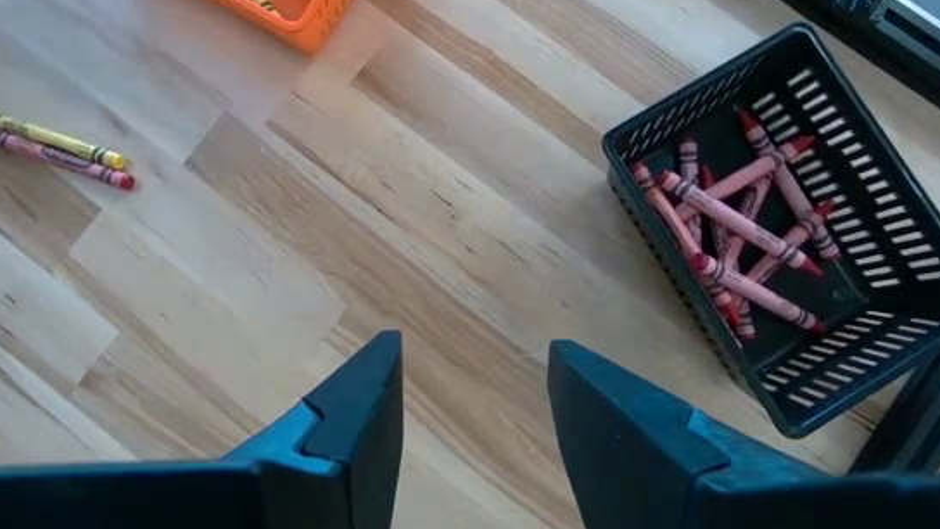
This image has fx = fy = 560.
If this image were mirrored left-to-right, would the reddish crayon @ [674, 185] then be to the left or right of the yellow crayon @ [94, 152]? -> left
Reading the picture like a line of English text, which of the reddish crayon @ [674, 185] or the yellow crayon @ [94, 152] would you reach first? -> the yellow crayon
